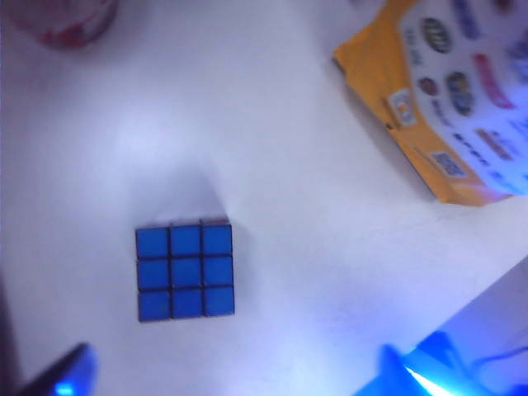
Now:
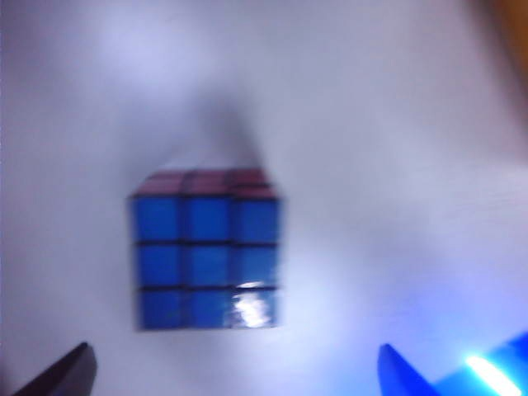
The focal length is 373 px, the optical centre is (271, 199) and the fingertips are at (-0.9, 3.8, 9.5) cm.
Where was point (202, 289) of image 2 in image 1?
[181, 289]
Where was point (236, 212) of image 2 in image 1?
[205, 234]
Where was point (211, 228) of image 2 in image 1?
[189, 246]
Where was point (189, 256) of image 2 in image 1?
[174, 266]
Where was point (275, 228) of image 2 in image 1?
[231, 244]
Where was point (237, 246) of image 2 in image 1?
[205, 257]
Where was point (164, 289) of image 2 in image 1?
[157, 291]
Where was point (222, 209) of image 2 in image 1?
[196, 234]
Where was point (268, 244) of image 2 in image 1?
[226, 255]
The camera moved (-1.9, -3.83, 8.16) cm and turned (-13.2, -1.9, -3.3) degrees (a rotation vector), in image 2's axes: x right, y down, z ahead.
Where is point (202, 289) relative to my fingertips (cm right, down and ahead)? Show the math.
Match in image 1: (181, 289)
Lens distortion: small
With the camera's turn undone = (181, 289) rotated by (13.2, 1.9, 3.3) degrees = (194, 196)
Disparity in y = 196 - 289 = -93 px
Pixels from centre = 196 - 199 = -3 px
Depth = (focal length × move down - pixels from centre × move ahead) / disparity = (373 × (-3.83) - (-3) × 8.16) / (-93) = (-1428.59 - (-24.48)) / (-93) = -1404.11 / (-93) = 15.1 cm
Right of the camera = (x - centre x) × depth / focal length = (202 - 271) × 15.1 / 373 = -2.8 cm
Down from the camera = (y - centre y) × depth / focal length = (289 - 199) × 15.1 / 373 = 3.6 cm
Offset = (right, down, depth) - fingertips = (-2.8, 3.6, 15.1) - (-0.9, 3.8, 9.5) = (-1.9, -0.2, 5.6) cm
Between the fingers? no
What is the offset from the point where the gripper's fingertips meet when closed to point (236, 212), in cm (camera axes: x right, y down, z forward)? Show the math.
Match in image 1: (205, 234)
Lens distortion: small
With the camera's turn undone = (205, 234) rotated by (13.2, 1.9, 3.3) degrees = (218, 144)
Disparity in y = 144 - 212 = -68 px
Pixels from centre = 144 - 199 = -55 px
Depth = (focal length × move down - pixels from centre × move ahead) / disparity = (373 × (-3.83) - (-55) × 8.16) / (-68) = (-1428.59 - (-448.8)) / (-68) = -979.79 / (-68) = 14.4 cm
Right of the camera = (x - centre x) × depth / focal length = (236 - 271) × 14.4 / 373 = -1.4 cm
Down from the camera = (y - centre y) × depth / focal length = (212 - 199) × 14.4 / 373 = 0.5 cm
Offset = (right, down, depth) - fingertips = (-1.4, 0.5, 14.4) - (-0.9, 3.8, 9.5) = (-0.5, -3.3, 4.9) cm
Between the fingers? no
